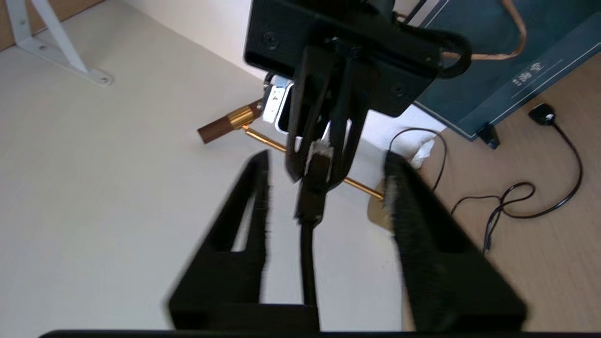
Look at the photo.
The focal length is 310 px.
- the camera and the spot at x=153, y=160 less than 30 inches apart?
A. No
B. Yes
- B.
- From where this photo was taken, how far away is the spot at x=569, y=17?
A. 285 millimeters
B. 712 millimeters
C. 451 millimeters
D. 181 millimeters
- C.
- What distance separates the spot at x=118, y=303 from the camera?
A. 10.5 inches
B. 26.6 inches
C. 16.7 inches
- C.
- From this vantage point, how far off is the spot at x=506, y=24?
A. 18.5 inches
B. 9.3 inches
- A.
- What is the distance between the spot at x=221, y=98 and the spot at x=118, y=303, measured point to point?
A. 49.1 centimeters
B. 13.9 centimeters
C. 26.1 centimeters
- A.
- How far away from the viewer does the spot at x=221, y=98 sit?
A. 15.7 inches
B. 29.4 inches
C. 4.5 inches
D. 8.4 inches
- B.
